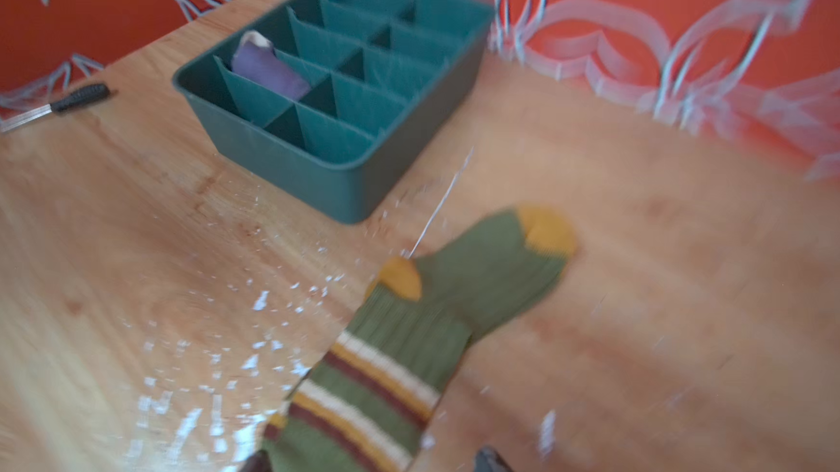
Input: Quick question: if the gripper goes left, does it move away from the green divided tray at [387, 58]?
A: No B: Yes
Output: B
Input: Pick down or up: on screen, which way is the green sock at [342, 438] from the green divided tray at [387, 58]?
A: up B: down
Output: B
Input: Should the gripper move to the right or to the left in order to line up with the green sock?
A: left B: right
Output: A
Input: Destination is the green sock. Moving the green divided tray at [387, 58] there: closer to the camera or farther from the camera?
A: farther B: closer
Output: B
